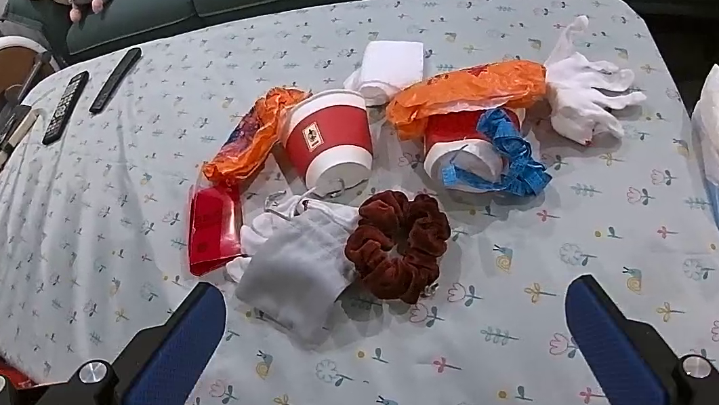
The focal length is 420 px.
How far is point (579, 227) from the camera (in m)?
0.283
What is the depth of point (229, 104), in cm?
47.4
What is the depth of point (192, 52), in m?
0.588
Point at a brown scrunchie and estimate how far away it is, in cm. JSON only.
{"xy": [398, 235], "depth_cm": 29.5}
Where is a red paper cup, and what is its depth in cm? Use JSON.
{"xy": [328, 140], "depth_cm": 34.4}
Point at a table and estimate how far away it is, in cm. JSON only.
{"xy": [323, 397], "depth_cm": 24.3}
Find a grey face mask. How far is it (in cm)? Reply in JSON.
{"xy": [299, 272], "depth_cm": 27.4}
